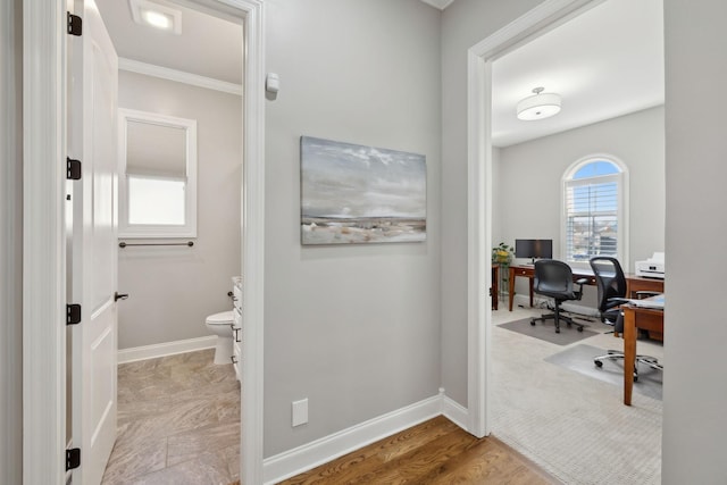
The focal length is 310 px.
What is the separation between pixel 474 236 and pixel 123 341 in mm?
3378

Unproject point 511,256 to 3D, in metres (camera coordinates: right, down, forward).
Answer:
(2.85, 0.26, 5.99)

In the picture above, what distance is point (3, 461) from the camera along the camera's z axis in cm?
112

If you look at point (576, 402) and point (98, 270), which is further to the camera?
point (576, 402)

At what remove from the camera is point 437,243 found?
218 centimetres

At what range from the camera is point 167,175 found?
319 centimetres

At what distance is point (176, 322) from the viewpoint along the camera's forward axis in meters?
3.26

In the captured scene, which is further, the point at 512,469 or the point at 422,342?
the point at 422,342

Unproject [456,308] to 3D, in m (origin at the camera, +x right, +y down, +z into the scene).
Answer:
(0.62, 0.44, 2.09)

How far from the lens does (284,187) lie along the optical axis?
1.62m

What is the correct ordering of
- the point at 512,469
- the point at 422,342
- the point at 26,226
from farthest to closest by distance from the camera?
the point at 422,342 → the point at 512,469 → the point at 26,226

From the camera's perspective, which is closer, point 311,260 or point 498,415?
point 311,260

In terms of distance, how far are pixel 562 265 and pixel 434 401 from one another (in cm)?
314

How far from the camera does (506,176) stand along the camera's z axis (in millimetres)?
6133

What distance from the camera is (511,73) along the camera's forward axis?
10.9ft

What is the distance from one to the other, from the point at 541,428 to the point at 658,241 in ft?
12.2

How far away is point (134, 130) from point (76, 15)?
2060 mm

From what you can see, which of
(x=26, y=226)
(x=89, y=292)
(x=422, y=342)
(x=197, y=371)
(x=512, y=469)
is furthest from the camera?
(x=197, y=371)

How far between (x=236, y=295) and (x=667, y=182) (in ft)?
9.14

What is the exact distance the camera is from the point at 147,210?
3.14m

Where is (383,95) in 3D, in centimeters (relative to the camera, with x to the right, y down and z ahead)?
(12, -91, 194)

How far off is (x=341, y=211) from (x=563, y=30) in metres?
2.51

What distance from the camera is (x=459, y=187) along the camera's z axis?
204 cm
